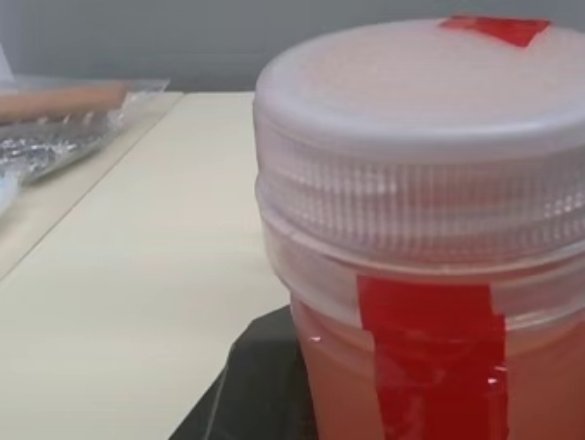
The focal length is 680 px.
Question: Taking 3.7 in as the threshold, is the spot at (494, 428) beyond it from the camera?
[A] Yes
[B] No
Answer: B

Question: How far apart are the spot at (494, 428) and the spot at (44, 182) in real space, point to point?
[A] 9 in
[B] 20 in
Answer: B

Question: What's the range from the camera to the spot at (549, 362)?
[A] 10 in
[B] 2 in
[C] 5 in
[D] 22 in
Answer: B

Question: How far into the scene is the spot at (521, 212), counting from the camera (inches)? Round it.
Answer: 2 in

Question: From the camera, how far is the spot at (44, 182)?
[A] 13 in
[B] 20 in
Answer: B

Question: What distance is the spot at (70, 144) from the camera at?
[A] 4 in
[B] 2 in
[C] 9 in
[D] 21 in
Answer: D

Question: The spot at (125, 113) closer than 10 in to the lens?
[A] No
[B] Yes
Answer: A

Question: From the spot at (125, 113), how far is the spot at (102, 132) (inches)? Round it.
Answer: 2 in

